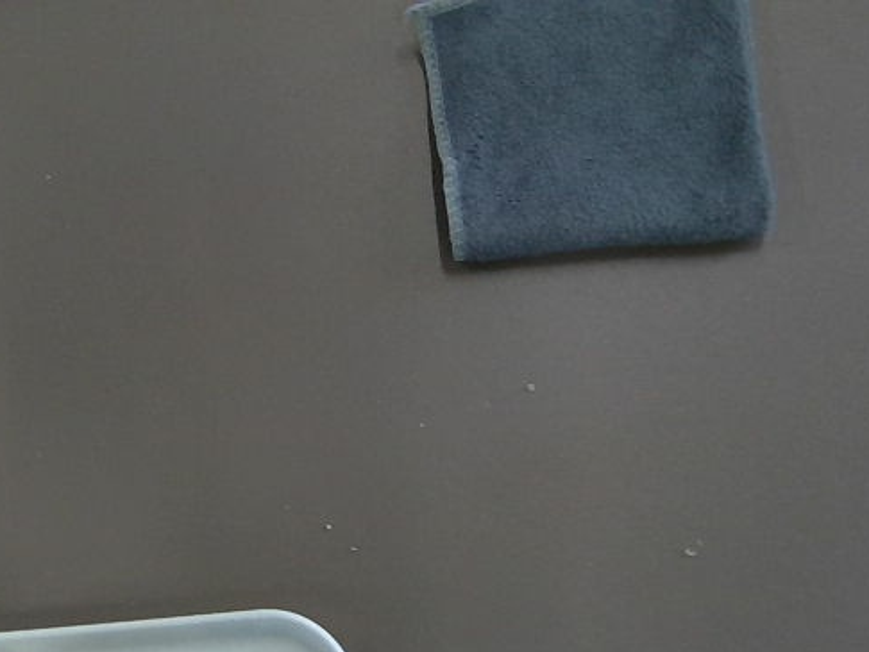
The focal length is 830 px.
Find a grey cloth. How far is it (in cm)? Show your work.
Position in the image: (598, 122)
Edges: (430, 135), (756, 110)
Size in the image = sqrt((756 - 430)^2 + (135 - 110)^2) = 327 px
True size ≈ 12.4 cm
Distance = focal length * true size / size in the image = 830 * 12.4 / 327 = 31.5 cm
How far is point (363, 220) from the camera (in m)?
0.34
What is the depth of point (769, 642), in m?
0.29
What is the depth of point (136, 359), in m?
0.35
